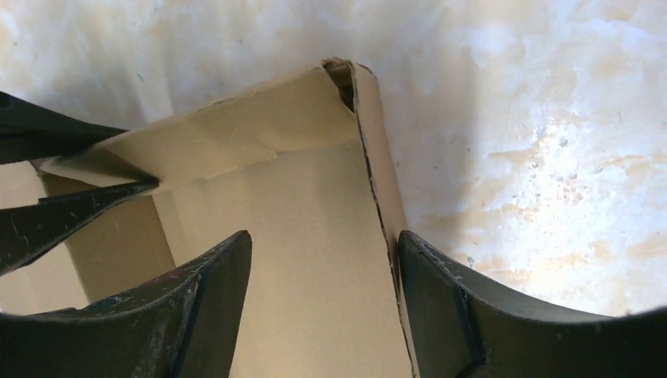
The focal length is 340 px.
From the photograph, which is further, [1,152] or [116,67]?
[116,67]

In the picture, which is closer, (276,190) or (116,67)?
(276,190)

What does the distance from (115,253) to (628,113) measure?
28.4 cm

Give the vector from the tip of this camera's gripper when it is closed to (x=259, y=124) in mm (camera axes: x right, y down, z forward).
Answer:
(-33, -54, 22)

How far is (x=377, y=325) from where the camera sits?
0.208 m

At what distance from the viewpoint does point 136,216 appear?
23.4 cm

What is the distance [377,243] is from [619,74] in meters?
0.135

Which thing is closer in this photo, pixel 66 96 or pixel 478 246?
pixel 478 246

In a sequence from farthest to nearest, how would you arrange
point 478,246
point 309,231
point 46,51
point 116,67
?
point 46,51, point 116,67, point 309,231, point 478,246

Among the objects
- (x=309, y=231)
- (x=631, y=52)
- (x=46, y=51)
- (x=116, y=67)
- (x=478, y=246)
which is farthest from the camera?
(x=46, y=51)

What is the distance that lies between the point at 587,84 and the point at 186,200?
23.8 cm

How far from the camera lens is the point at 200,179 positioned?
0.744ft

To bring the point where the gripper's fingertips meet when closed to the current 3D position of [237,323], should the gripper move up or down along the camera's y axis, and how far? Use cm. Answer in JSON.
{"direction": "down", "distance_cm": 2.9}

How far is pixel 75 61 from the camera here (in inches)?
9.68

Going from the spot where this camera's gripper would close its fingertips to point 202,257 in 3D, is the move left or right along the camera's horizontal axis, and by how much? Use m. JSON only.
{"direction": "left", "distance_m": 0.038}

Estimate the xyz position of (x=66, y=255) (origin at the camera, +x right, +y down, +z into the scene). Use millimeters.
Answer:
(-153, 37, 193)

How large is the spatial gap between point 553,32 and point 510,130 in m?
0.044

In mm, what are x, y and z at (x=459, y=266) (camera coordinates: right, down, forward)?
(38, 23, 103)

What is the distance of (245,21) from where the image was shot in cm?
19.3

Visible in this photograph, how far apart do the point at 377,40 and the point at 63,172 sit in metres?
0.179

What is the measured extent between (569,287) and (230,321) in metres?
0.159

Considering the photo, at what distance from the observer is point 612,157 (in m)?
0.147

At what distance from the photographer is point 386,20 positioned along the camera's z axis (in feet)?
0.549

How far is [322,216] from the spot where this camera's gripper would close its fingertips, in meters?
0.055

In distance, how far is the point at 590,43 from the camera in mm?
141

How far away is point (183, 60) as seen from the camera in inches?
8.41

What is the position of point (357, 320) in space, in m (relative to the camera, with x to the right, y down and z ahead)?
(0.015, 0.081, 0.212)
